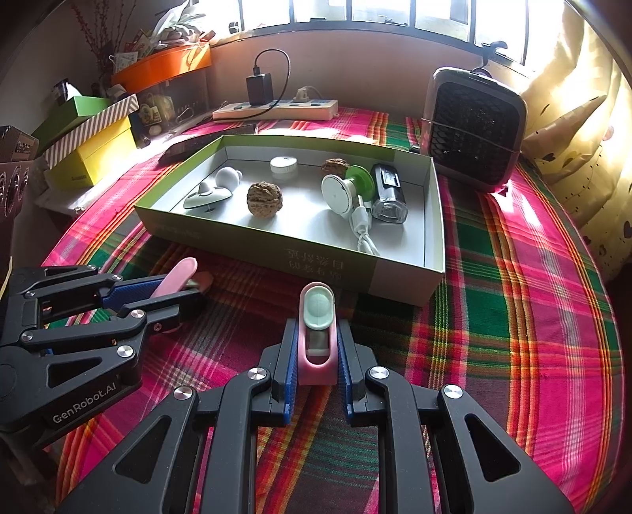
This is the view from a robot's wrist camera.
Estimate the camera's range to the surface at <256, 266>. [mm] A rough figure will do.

166mm.

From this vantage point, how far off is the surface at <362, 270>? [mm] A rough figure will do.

131mm.

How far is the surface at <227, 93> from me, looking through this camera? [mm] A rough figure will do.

523mm.

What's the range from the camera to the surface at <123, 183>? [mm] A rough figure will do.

285mm.

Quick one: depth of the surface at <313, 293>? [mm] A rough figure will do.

118mm.

